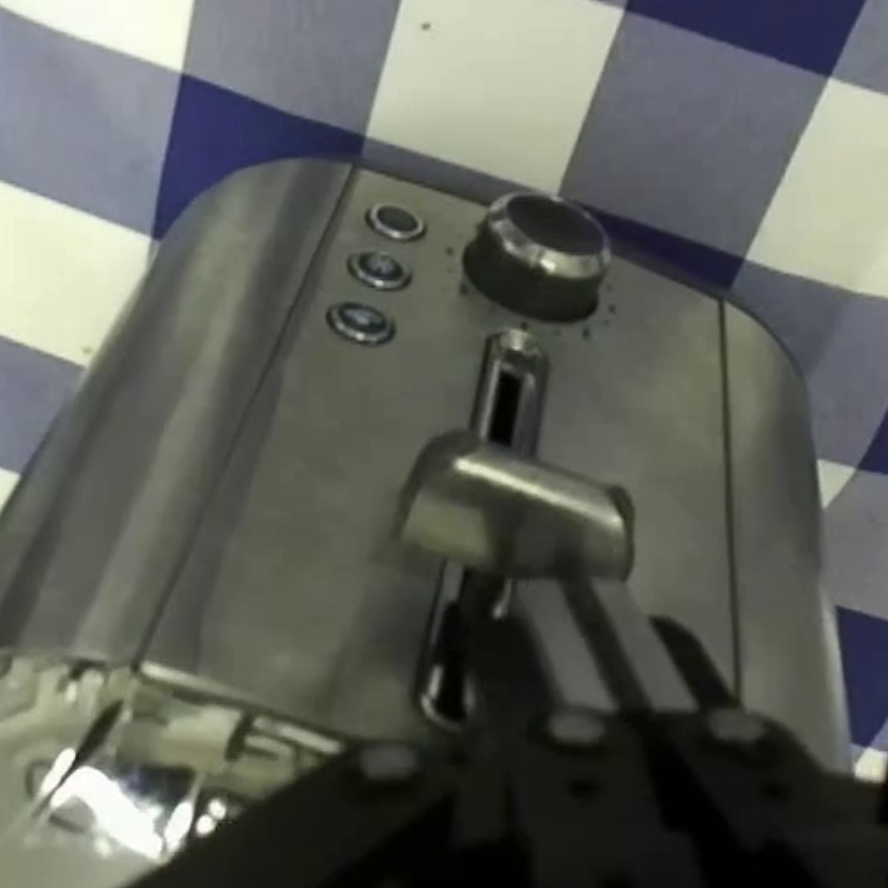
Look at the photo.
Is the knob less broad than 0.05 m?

Yes.

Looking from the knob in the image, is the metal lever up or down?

down

